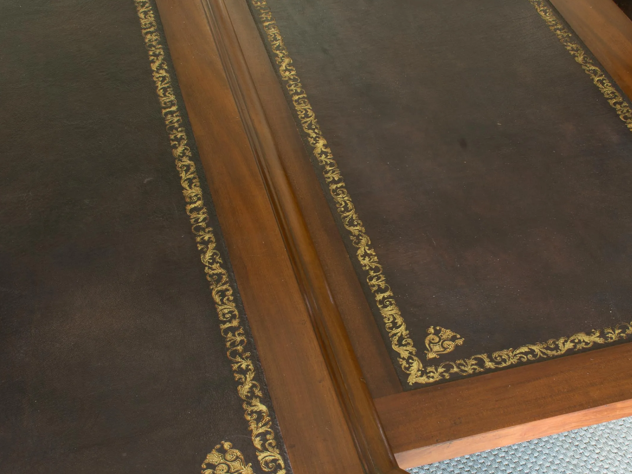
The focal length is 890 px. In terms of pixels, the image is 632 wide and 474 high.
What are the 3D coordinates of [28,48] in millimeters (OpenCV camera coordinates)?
(-388, -255, 1248)

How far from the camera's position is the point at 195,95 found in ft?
3.75

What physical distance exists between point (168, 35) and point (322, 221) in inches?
15.3

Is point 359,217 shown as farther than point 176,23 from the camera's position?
No

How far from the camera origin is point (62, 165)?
1053 mm

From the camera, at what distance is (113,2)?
133 cm

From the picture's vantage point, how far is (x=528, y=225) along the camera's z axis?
1029 millimetres

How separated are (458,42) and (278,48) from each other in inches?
10.5

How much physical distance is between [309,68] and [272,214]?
0.38 m

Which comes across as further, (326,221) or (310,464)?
(326,221)

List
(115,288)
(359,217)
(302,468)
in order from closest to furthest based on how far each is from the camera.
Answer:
1. (302,468)
2. (115,288)
3. (359,217)

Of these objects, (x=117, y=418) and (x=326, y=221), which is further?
(x=326, y=221)

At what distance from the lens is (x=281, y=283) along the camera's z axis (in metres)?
0.89

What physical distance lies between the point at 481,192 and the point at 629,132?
9.9 inches

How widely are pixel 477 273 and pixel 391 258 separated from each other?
0.32 feet

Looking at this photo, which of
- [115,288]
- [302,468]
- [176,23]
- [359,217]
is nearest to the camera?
[302,468]

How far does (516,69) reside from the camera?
50.1 inches

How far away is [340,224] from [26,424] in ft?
1.39

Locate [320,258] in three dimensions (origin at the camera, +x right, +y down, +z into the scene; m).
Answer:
(0.01, 0.02, 1.00)

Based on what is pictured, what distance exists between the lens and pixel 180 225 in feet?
3.15

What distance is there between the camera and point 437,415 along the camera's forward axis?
33.2 inches

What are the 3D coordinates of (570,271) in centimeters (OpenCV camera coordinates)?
(28, 4, 97)

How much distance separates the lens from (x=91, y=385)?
804mm
